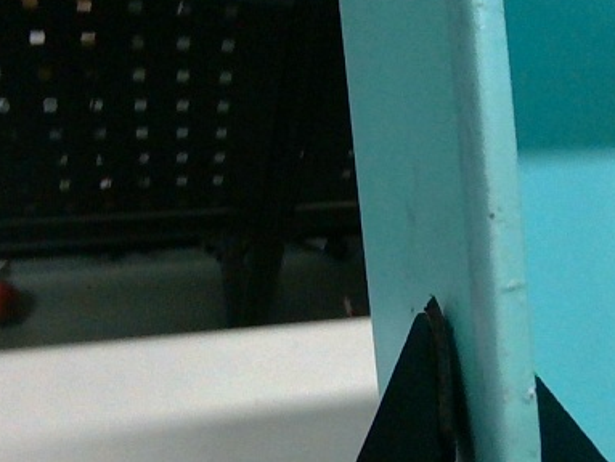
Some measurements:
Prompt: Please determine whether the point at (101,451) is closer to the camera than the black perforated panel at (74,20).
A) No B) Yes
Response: B

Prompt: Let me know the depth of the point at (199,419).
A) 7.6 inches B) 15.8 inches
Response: B

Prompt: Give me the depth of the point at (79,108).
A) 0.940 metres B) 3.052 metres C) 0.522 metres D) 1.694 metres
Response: C

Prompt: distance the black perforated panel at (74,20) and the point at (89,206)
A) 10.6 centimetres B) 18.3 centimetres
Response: B

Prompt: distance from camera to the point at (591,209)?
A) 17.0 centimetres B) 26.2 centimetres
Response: A

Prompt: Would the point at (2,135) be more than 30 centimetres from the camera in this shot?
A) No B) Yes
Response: B

